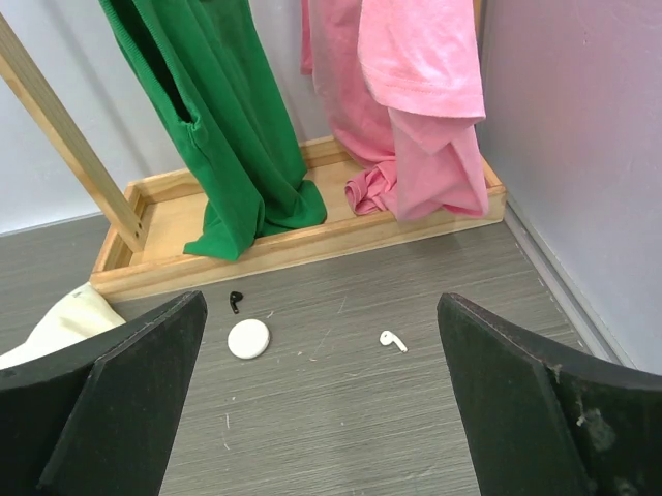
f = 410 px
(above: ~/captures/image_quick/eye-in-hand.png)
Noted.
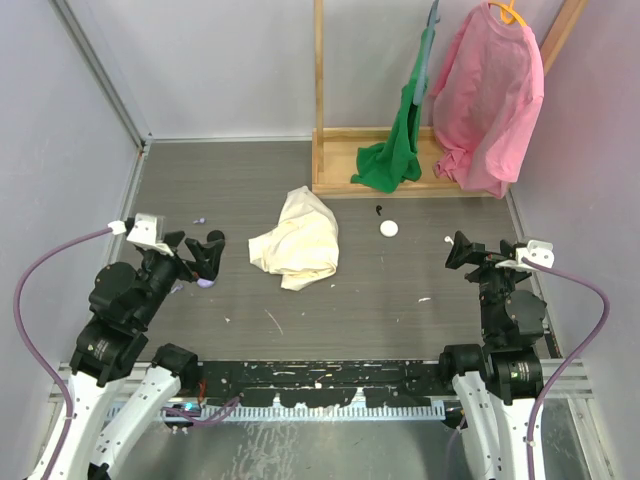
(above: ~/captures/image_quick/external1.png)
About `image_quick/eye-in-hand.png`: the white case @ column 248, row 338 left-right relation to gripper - Left
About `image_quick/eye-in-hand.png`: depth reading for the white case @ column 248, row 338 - 47.6 centimeters
